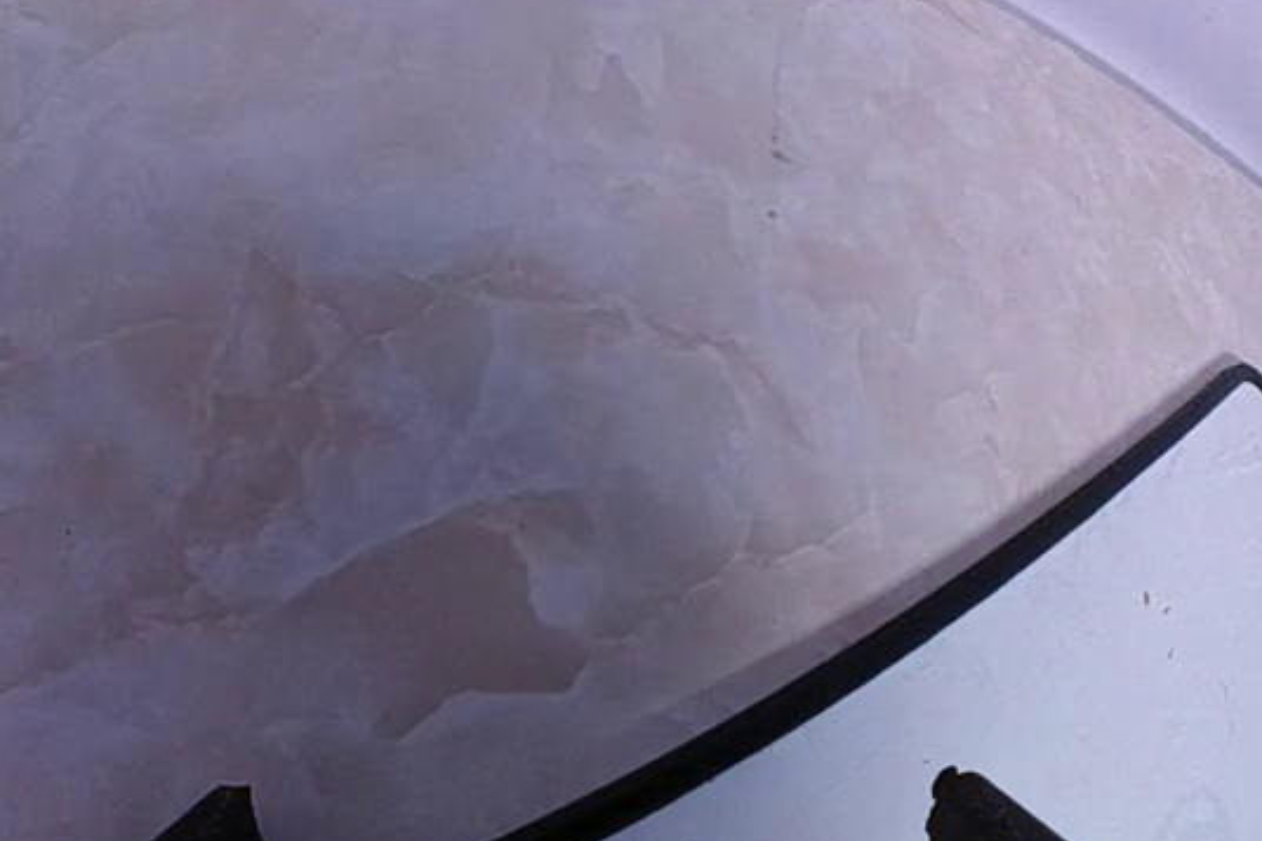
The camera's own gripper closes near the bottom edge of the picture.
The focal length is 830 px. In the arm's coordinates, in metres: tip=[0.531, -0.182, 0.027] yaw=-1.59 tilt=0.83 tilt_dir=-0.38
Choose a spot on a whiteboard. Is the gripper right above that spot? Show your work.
Whiteboard: pixel (1131, 667)
Spot straight below the gripper: (549, 814)
Offset right in the picture ≈ 0.141 m
Offset up in the picture ≈ 0.011 m
Picture right, in the arm's axes = (cos(yaw), sin(yaw)) = (cos(-1.59), sin(-1.59)) = (-0.019, -1.000)
Picture up, in the arm's axes = (-sin(yaw), cos(yaw)) = (1.000, -0.019)
Move = offset right · picture right + offset up · picture up = 0.141 · (-0.019, -1.000) + 0.011 · (1.000, -0.019) = (0.008, -0.141) m
Goal = tip + move = (0.531, -0.182) + (0.008, -0.141) = (0.539, -0.323) m
Distance to move = √(0.008² + (-0.141)²) = 0.141 m
Lined up (within 0.02 m)? 0.141 ≥ 0.02, so no
